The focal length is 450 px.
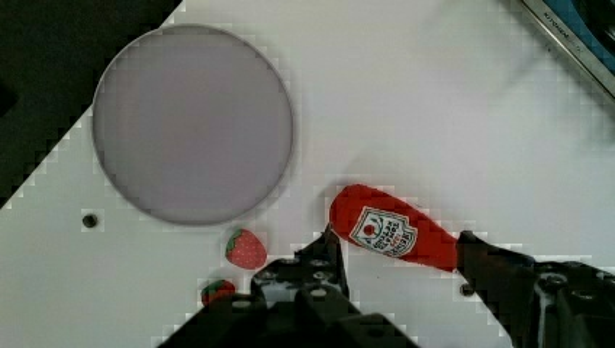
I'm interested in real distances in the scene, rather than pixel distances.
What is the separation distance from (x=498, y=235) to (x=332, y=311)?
19.39 inches

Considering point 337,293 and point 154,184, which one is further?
point 154,184

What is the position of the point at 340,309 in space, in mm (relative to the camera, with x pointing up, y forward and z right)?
(-32, 103, 6)

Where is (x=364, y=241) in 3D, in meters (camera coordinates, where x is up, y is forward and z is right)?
(-0.084, 0.522, 0.059)

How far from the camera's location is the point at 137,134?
51.9 centimetres

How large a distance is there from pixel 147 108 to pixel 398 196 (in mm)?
310

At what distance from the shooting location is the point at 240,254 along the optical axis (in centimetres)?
54.2

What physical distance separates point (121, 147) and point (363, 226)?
296 mm

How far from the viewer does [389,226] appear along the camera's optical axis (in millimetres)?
523

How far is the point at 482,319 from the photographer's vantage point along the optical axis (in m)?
0.57

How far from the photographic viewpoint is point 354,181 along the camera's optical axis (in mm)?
534

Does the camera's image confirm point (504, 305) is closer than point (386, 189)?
Yes

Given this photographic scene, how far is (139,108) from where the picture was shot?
51.6 centimetres

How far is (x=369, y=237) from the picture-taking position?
0.52 m

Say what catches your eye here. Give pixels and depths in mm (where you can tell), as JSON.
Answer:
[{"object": "Ketchup", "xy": [392, 229], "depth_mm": 522}, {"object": "lilac plate", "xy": [192, 123]}, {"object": "counter", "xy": [435, 109]}]

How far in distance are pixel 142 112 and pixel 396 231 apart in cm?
32.4

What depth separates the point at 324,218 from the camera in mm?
541
